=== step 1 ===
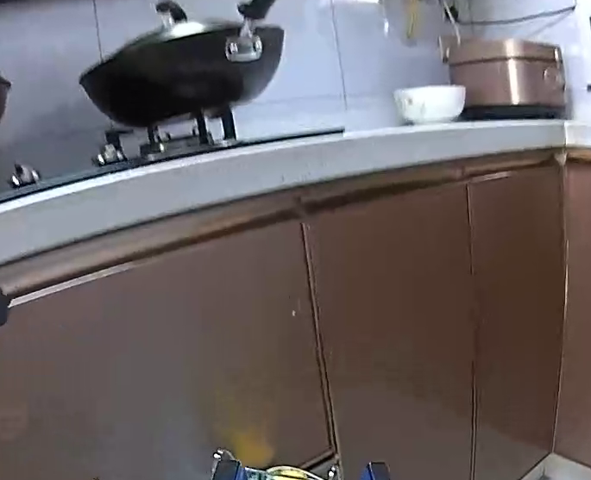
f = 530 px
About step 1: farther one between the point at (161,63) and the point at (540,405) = The point at (540,405).
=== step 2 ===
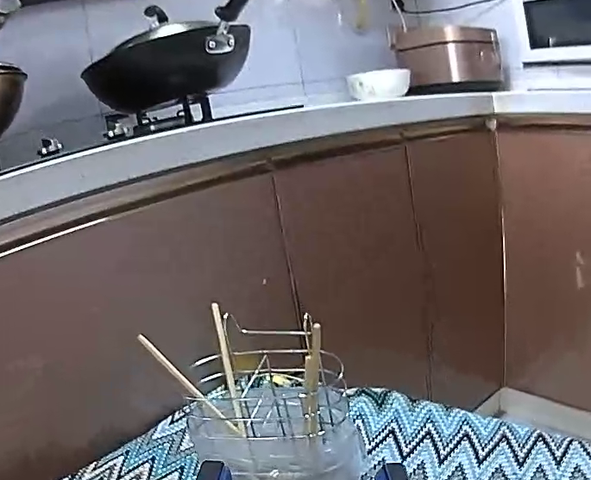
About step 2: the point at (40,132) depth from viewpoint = 41.5 in.
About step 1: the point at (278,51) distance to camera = 30.5 in.
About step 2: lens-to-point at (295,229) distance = 30.5 in.
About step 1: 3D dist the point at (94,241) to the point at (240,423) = 10.0 in.
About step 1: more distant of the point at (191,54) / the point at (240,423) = The point at (191,54).
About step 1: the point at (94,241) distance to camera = 17.5 in.
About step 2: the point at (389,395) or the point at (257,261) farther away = The point at (257,261).
